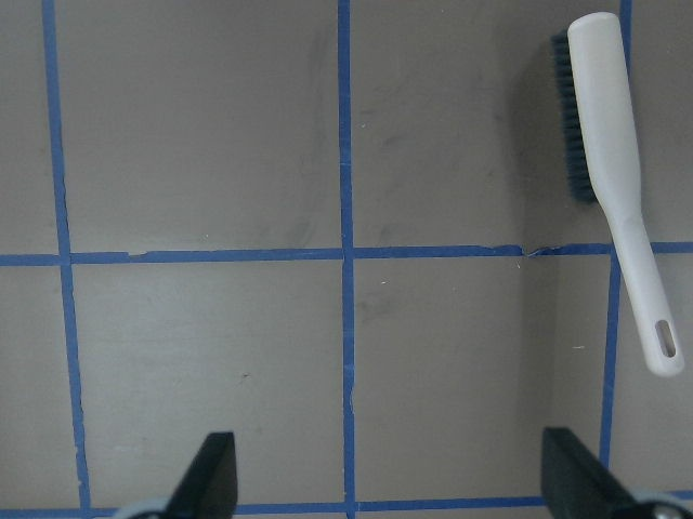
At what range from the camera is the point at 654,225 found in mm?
442

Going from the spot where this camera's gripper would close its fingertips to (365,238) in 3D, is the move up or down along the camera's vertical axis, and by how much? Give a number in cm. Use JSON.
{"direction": "up", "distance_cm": 7.6}

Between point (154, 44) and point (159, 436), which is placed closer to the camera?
point (154, 44)

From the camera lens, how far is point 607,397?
0.460 meters

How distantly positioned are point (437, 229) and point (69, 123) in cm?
32.5

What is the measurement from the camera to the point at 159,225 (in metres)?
0.432

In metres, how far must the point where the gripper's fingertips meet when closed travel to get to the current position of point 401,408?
0.311

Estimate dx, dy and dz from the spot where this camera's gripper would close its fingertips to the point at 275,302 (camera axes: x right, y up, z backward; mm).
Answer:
(-79, 19, -284)

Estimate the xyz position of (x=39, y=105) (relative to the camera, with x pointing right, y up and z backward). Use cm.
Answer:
(-26.2, 12.6, -41.6)

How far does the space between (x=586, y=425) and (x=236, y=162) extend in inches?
15.61

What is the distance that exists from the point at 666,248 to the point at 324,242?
30.4cm

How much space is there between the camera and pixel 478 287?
44.5 centimetres

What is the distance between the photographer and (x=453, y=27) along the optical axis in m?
0.415

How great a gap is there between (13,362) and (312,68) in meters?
0.371

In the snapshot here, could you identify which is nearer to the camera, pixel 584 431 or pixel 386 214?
pixel 386 214

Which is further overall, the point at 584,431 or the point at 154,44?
the point at 584,431

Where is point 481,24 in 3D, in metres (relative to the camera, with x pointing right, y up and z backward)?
(0.107, 0.193, -0.416)

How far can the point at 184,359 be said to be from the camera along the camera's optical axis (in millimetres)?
448

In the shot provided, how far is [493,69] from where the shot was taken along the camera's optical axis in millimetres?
421

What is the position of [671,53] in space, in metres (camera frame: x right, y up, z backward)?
(0.271, 0.172, -0.422)

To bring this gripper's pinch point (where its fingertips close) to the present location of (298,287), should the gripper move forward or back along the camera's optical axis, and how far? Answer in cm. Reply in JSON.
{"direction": "forward", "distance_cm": 28.2}

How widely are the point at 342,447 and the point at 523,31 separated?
0.397 m

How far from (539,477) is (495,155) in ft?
0.992

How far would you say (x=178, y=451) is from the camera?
1.507 feet

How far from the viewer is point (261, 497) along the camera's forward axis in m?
0.467
